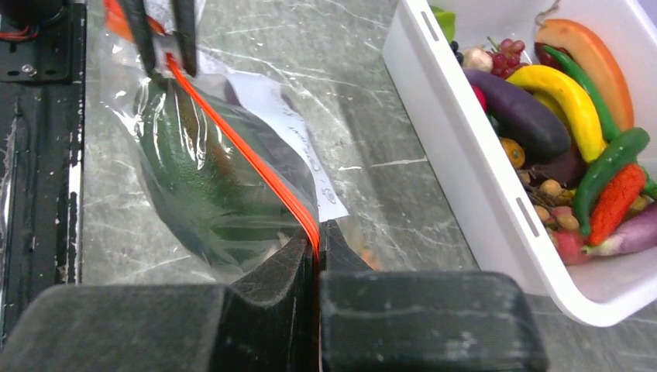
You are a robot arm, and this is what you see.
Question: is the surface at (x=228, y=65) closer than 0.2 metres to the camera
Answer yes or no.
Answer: no

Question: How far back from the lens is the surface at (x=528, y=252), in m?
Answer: 0.291 metres

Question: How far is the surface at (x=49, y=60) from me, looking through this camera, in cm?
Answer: 38.5 centimetres

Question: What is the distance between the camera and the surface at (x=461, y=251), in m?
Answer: 0.431 metres

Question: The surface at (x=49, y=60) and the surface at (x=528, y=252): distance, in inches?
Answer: 21.6 inches

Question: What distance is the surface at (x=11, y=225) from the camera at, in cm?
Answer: 33.4 centimetres

